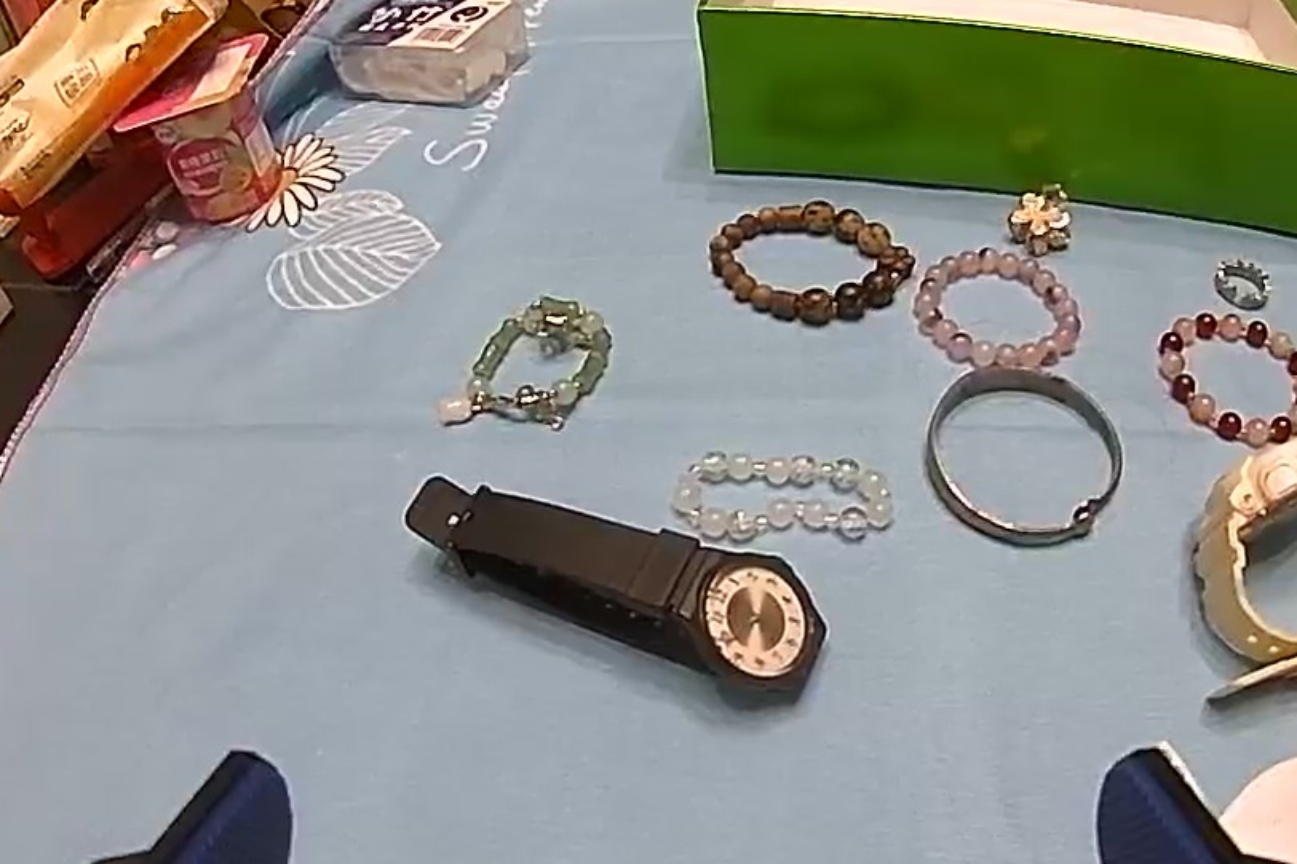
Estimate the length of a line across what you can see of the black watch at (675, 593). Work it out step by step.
Physical span: about 11.2 cm
Edges: (430, 480), (818, 660)
Span in the image = sqrt((818 - 430)^2 + (660 - 480)^2) = 428 px
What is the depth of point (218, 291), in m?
0.361
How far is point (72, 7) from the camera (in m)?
0.333
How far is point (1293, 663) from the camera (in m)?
0.206
